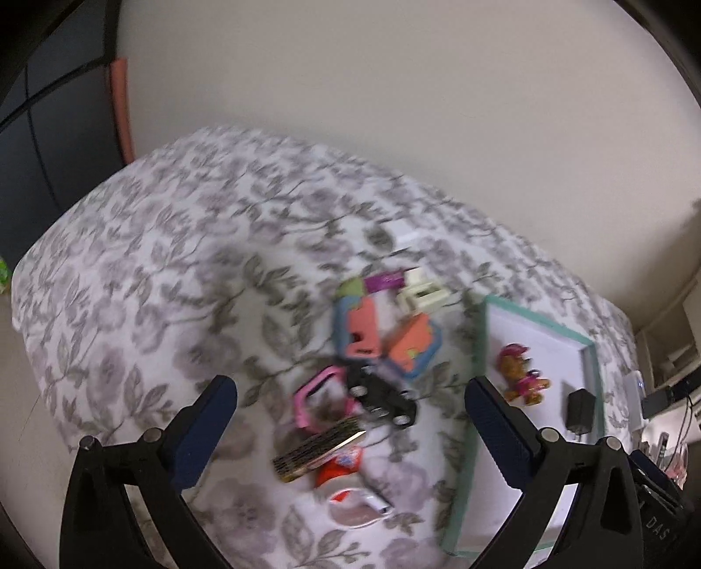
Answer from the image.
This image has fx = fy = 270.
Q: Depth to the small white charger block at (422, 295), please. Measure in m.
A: 0.289 m
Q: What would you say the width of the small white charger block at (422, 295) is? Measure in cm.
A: 4.6 cm
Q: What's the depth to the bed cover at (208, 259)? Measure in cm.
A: 30.1 cm
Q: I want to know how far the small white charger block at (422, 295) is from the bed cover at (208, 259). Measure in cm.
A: 26.0 cm
